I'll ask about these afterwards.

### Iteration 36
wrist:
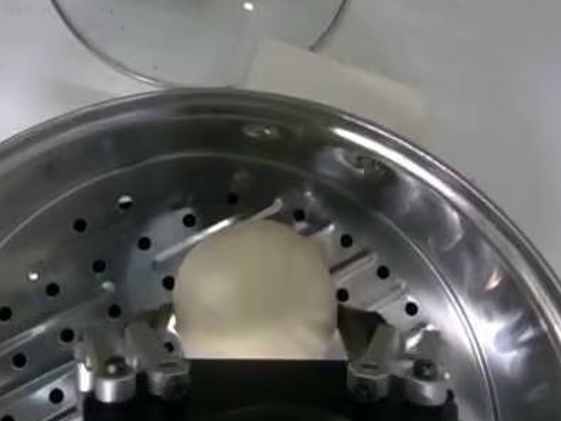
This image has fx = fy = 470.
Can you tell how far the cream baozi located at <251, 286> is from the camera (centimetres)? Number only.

22.5

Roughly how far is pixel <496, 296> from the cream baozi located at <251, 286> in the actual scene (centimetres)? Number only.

10.4

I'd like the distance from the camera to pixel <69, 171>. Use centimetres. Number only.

20.0

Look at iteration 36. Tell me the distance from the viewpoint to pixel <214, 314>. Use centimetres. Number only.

22.2


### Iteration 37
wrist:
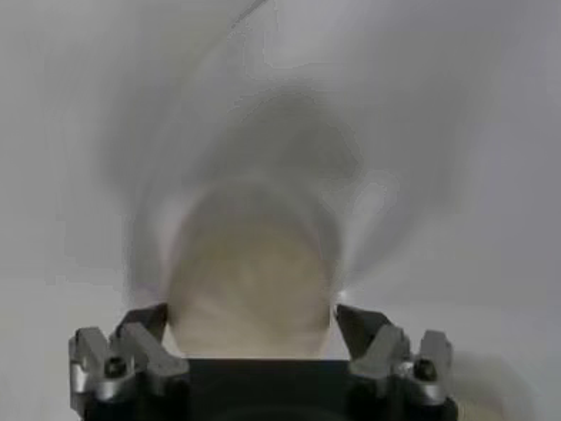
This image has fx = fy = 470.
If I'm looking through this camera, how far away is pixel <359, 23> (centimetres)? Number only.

22.4


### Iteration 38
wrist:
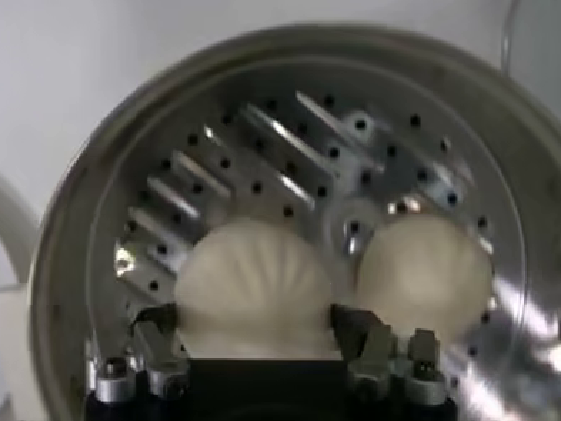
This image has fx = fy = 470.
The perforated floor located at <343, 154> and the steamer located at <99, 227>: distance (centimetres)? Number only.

15.9

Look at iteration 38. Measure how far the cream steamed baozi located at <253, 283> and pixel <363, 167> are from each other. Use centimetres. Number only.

11.4


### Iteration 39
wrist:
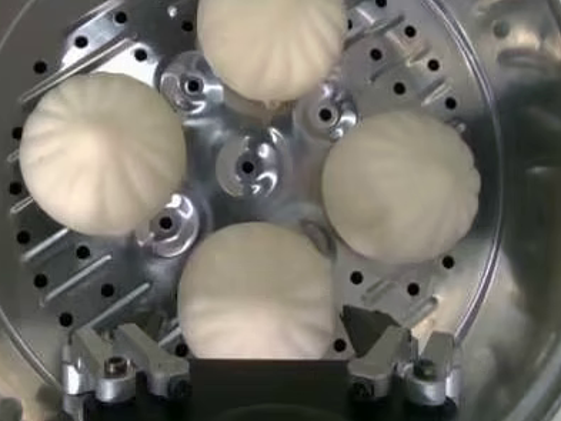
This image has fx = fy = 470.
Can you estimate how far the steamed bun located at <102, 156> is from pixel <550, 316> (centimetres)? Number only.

19.2

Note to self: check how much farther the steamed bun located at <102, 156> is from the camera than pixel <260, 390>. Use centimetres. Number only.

3.4

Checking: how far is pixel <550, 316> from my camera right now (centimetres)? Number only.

19.9

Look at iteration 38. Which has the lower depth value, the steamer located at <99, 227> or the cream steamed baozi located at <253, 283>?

cream steamed baozi

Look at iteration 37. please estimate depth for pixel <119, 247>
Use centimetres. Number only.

24.8

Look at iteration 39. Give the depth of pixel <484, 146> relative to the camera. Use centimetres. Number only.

26.1

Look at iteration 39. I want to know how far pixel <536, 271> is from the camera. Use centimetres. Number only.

21.5

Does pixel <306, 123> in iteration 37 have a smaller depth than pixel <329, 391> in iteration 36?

no

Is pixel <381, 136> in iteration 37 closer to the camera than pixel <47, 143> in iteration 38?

yes

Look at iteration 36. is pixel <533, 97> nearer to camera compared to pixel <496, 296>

no

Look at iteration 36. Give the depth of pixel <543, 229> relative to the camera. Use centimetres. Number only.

43.2

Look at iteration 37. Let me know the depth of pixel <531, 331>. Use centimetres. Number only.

26.0

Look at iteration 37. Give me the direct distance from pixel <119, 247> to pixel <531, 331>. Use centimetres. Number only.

22.4

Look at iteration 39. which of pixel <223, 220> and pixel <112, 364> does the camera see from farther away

pixel <223, 220>

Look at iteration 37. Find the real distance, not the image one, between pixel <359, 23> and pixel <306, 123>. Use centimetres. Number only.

5.2

